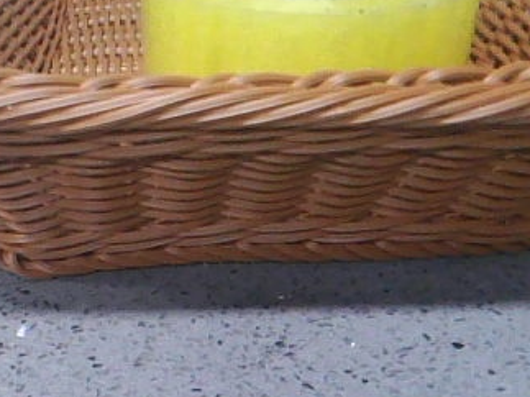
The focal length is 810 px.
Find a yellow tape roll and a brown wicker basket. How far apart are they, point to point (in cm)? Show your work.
Yellow tape roll: at (279, 4), depth ≈ 23.4 cm
Brown wicker basket: at (388, 186), depth ≈ 20.5 cm
Difference across the image ≈ 6.1 cm
Depth difference = 23.4 - 20.5 = 2.9 cm
Distance = √(difference across the image² + depth difference²) = √(6.1² + 2.9²) = 6.8 cm
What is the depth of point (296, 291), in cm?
23.3
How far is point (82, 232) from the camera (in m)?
0.221
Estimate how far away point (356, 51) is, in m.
0.233
